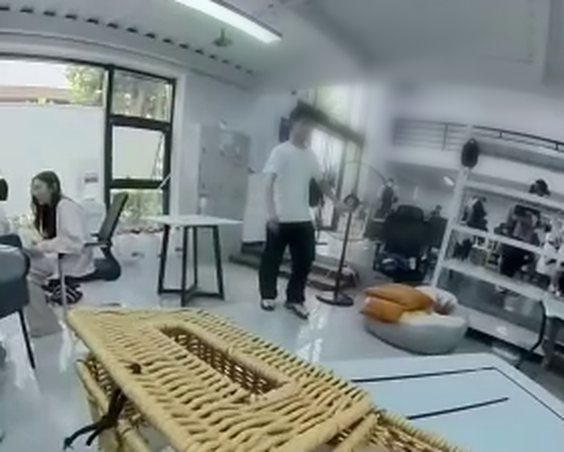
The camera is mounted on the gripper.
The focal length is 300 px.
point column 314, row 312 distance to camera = 2.90m
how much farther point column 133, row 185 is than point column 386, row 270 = 0.83m
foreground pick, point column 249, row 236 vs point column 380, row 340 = point column 380, row 340
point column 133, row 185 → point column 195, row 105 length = 1.41m
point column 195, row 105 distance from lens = 4.33m
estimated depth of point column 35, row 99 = 2.98m
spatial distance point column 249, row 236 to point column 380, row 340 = 2.91m
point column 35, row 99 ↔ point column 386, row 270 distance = 4.37m
